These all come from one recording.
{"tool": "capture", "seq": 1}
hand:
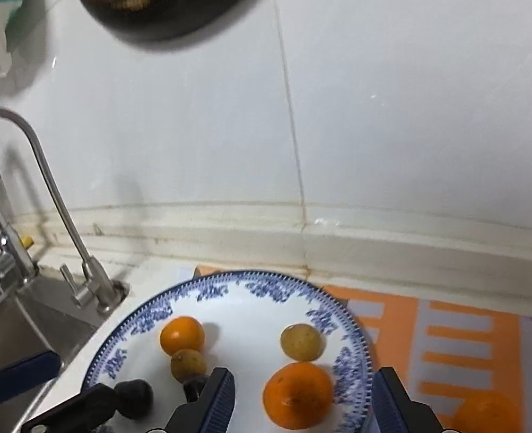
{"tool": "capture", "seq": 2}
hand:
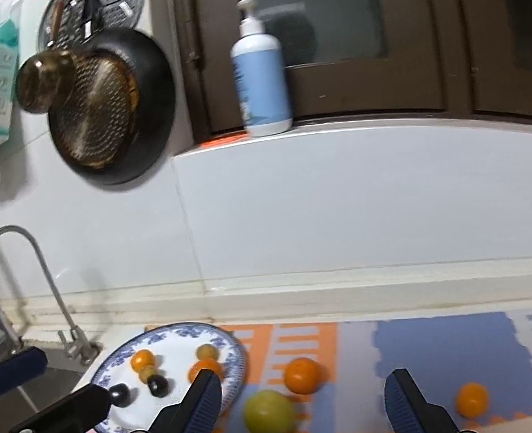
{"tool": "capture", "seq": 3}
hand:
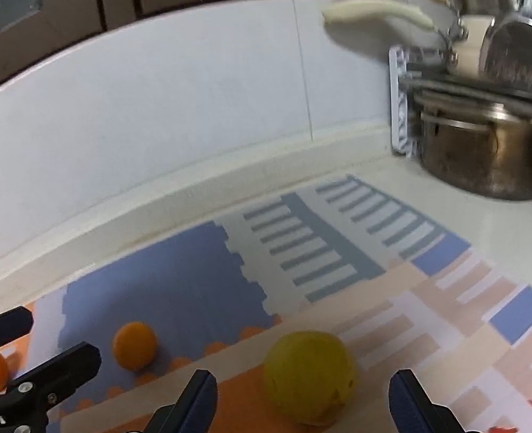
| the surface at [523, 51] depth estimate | 23 centimeters |
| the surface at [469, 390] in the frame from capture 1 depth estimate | 15 centimeters |
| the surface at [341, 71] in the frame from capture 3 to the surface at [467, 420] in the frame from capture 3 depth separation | 27 centimeters |
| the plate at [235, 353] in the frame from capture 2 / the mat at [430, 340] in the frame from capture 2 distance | 24 centimeters |
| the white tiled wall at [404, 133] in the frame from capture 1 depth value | 22 centimeters |
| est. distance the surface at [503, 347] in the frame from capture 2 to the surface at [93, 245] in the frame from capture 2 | 61 centimeters |
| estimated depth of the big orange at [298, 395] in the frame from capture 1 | 15 centimeters |
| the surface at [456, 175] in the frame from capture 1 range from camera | 21 centimeters |
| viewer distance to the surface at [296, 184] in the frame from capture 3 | 41 centimeters |
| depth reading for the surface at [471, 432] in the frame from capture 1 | 11 centimeters |
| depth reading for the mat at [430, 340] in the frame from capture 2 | 33 centimeters |
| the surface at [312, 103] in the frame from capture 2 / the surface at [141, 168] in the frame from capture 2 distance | 24 centimeters |
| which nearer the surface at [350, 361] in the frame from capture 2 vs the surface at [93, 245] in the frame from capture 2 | the surface at [350, 361] in the frame from capture 2 |
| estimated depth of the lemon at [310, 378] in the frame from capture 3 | 13 centimeters |
